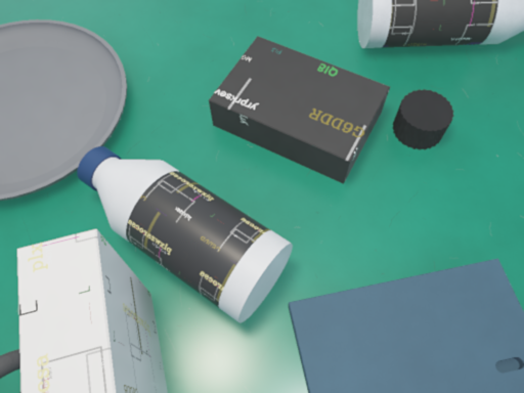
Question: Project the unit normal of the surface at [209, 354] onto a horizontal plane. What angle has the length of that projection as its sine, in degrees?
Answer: Roughly 0 degrees.

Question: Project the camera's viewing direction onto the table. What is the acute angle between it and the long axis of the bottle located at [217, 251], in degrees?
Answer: Roughly 53 degrees.

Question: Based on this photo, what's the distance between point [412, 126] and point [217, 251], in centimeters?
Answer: Roughly 18.3 centimeters.

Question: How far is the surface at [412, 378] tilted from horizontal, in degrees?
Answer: Roughly 0 degrees.

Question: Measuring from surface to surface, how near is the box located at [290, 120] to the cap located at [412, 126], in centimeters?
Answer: Roughly 1.2 centimeters.

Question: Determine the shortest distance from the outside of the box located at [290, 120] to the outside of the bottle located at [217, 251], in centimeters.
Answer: Roughly 6.3 centimeters.

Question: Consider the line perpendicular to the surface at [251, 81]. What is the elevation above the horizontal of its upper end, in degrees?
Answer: Roughly 90 degrees.

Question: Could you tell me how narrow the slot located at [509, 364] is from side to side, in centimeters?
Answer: Roughly 0.7 centimeters.

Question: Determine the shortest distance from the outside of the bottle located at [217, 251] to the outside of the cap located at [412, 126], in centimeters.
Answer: Roughly 13.8 centimeters.

